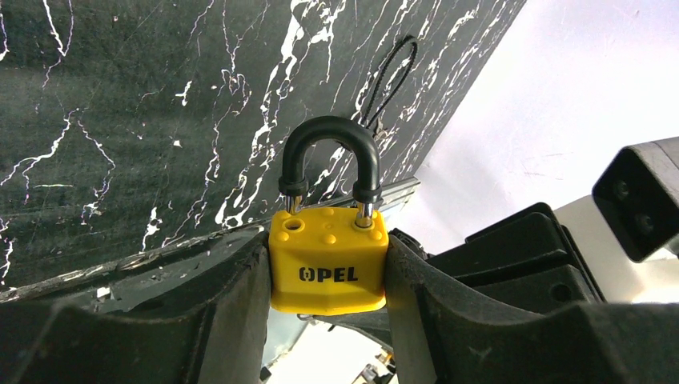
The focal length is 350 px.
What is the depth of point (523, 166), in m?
0.68
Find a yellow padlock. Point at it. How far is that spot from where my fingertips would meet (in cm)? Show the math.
Where the fingertips would meet: at (327, 236), depth ≈ 14.9 cm
Yellow padlock: at (328, 242), depth ≈ 12.0 cm
Forward = object depth − fingertip depth = 12.0 − 14.9 = -2.9 cm
Right of the fingertips ≈ 0.1 cm
Down from the fingertips ≈ -0.2 cm
Total distance = √(forward² + right² + down²) = √((-2.9)² + 0.1² + (-0.2)²) = 2.9 cm
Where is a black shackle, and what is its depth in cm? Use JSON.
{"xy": [326, 127], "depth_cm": 10.6}
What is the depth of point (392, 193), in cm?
70.0
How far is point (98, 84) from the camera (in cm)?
16.4
